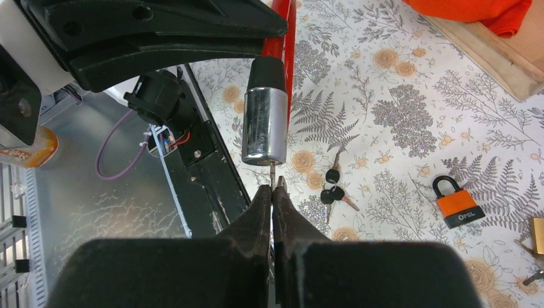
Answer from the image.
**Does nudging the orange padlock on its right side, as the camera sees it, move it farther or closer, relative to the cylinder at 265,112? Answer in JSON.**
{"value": "closer"}

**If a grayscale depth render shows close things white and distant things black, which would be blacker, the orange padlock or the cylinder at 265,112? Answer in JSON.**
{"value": "the orange padlock"}

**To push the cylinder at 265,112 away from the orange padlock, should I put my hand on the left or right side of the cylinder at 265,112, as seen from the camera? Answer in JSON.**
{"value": "right"}

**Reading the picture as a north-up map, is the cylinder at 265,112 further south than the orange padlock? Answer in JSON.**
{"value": "no"}

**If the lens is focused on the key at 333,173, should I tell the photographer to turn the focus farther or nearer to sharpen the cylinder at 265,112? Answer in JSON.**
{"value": "nearer"}

